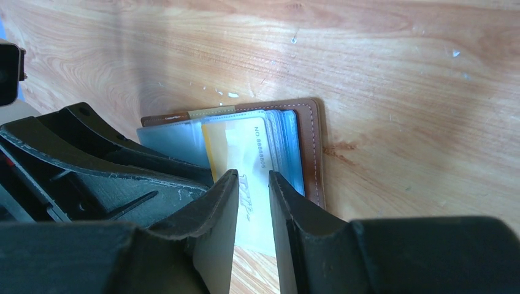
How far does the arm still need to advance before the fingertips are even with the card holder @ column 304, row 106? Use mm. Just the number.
22
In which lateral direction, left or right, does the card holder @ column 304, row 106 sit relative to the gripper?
right
